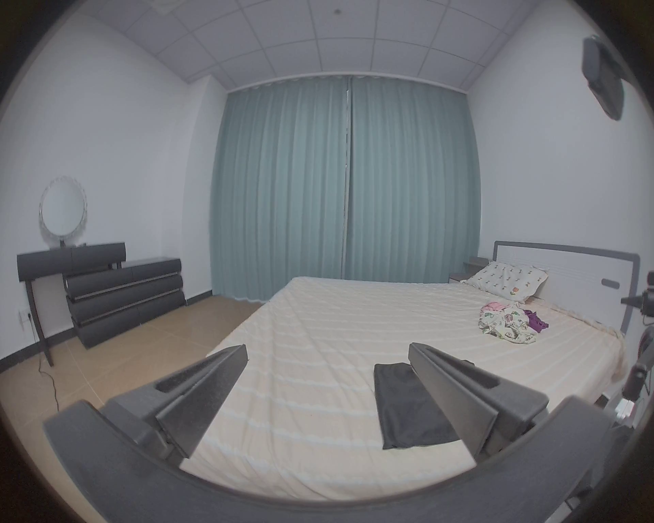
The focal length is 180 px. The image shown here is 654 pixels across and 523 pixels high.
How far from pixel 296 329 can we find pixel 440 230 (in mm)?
1856

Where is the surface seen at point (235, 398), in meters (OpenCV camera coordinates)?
(-0.202, 0.306, 0.308)

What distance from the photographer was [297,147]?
1.77m

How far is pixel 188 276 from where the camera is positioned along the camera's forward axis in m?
1.70

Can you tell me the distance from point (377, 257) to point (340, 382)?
5.134 ft

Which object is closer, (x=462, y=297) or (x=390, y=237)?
(x=462, y=297)

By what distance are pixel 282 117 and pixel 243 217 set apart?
4.261 feet

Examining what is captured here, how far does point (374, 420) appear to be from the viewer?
0.28 m

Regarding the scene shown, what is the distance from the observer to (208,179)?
72.29 inches

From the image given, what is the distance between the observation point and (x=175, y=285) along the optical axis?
152.9cm

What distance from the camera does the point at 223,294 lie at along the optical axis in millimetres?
2097

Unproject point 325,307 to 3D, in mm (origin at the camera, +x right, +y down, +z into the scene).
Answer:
(-4, 244, 920)

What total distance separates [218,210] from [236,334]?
6.333 feet

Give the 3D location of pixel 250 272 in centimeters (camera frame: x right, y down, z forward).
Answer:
(-91.1, 13.2, 202.1)

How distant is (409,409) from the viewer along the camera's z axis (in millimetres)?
293

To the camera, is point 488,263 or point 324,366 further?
point 488,263

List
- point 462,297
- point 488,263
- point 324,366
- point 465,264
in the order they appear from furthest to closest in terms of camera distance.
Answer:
point 465,264 → point 488,263 → point 462,297 → point 324,366

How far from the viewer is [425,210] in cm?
172.2

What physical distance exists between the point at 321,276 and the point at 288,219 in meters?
0.72

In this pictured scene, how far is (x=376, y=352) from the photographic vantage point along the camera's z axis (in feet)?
1.76

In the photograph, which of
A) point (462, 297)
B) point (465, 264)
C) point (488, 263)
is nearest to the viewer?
point (462, 297)

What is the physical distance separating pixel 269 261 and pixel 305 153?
1284 mm

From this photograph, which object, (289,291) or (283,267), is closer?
(289,291)
